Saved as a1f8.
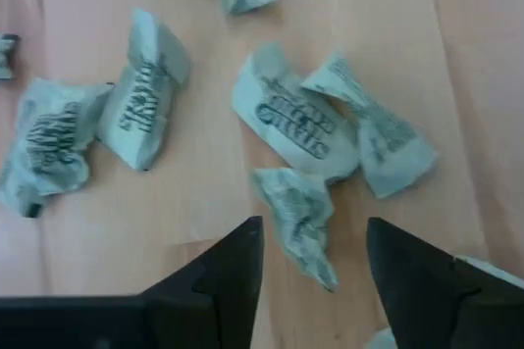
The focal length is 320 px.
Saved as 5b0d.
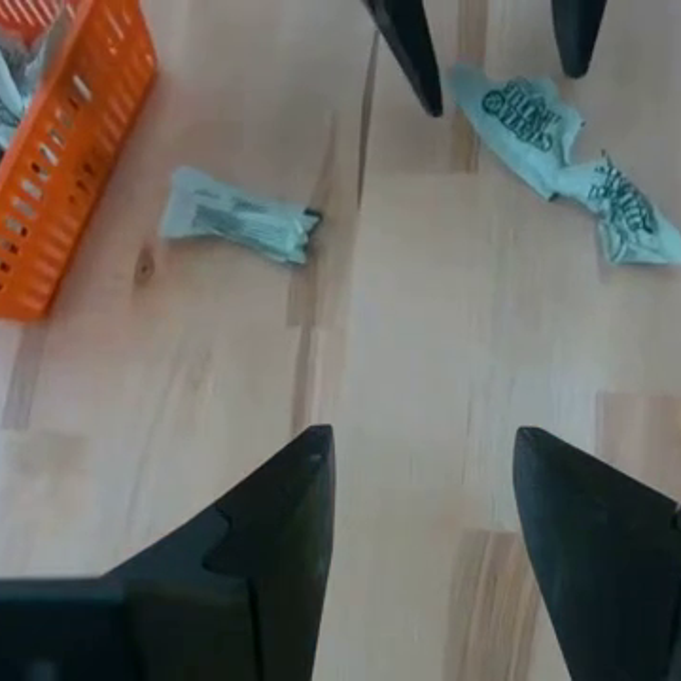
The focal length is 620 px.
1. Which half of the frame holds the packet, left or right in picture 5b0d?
right
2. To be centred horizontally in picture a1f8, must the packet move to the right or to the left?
right
